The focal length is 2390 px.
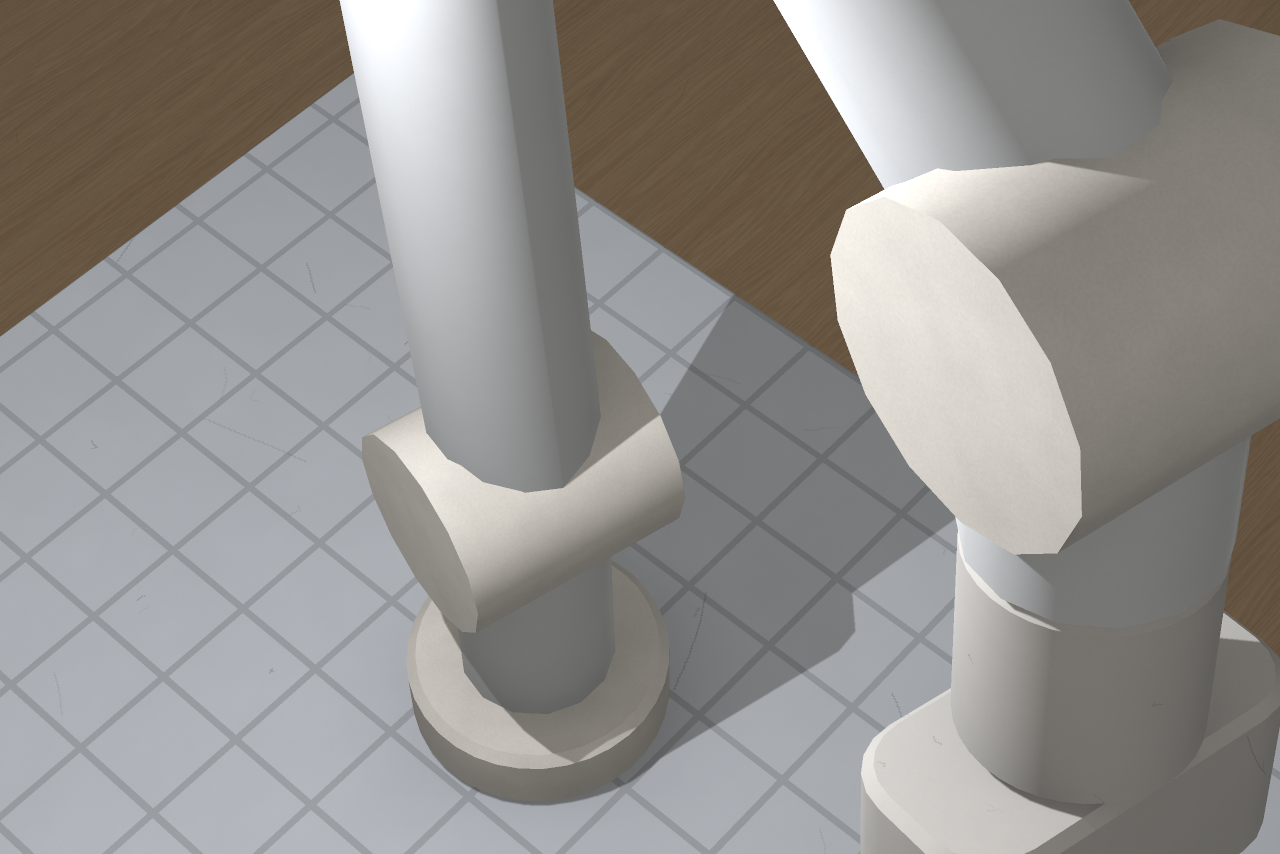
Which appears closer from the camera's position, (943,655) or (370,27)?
(370,27)

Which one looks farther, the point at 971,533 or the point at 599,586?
the point at 599,586

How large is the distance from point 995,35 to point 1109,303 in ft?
0.189

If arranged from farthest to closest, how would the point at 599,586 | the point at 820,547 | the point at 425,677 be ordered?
the point at 820,547 → the point at 425,677 → the point at 599,586

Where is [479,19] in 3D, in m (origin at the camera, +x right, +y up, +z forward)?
(-0.045, 0.115, 0.673)

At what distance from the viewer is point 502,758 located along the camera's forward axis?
93.6cm

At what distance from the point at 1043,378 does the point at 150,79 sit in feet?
6.143

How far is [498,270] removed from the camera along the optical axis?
0.746 meters

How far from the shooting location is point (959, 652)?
1.841 ft

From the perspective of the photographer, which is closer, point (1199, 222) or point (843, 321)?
point (1199, 222)

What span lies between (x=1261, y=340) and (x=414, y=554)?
18.20 inches

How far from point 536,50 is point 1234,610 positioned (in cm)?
128.8

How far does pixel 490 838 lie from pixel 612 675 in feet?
0.265

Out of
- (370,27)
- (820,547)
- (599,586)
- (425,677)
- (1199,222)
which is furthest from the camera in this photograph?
(820,547)

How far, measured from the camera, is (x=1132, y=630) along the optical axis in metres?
0.522

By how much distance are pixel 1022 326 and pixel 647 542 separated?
596 millimetres

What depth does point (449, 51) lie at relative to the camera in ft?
2.225

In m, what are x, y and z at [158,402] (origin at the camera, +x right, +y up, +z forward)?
(-0.218, 0.011, 1.084)

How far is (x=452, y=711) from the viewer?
94.7 cm

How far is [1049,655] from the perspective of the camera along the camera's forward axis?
530mm

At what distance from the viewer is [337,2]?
89.61 inches

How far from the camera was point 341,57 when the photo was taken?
2232 mm

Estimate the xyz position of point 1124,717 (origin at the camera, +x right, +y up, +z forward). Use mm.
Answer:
(109, -66, 540)
